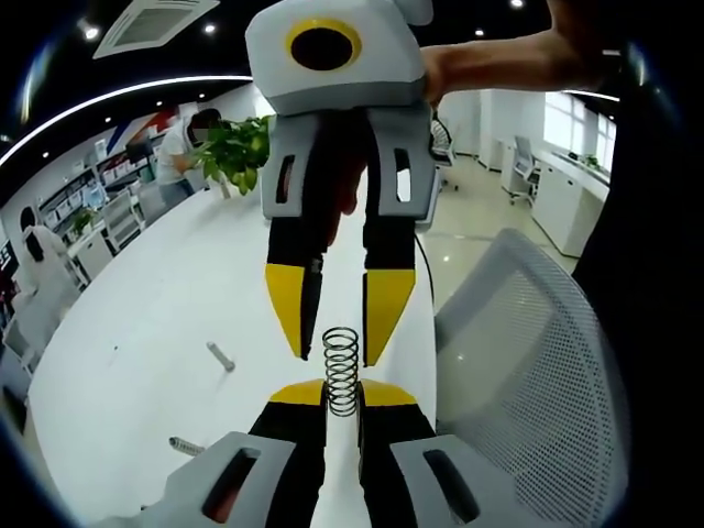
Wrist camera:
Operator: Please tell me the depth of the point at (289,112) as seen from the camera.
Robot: 3.8 in
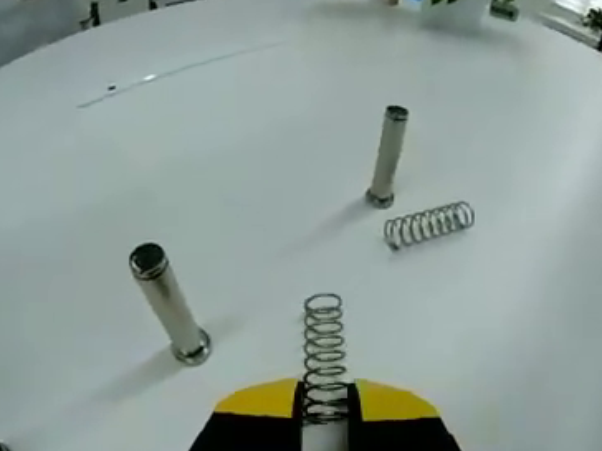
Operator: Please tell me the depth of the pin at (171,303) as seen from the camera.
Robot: 4.0 in
